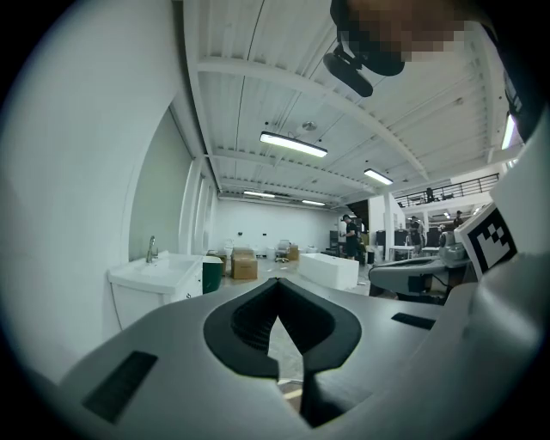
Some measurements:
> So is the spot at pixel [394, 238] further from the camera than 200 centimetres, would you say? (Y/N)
Y
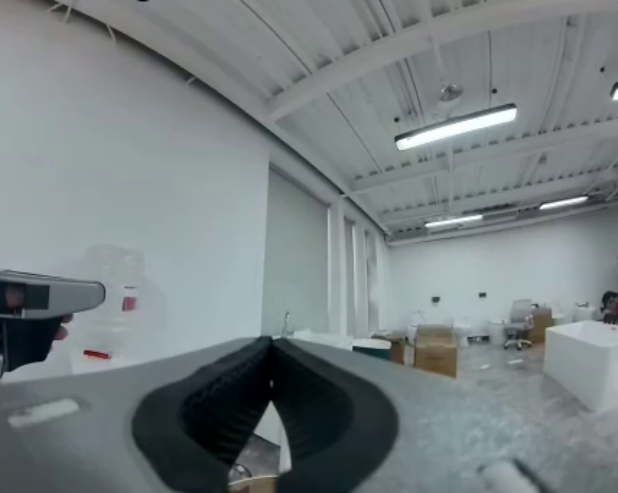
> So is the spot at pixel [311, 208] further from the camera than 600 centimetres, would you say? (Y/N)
N
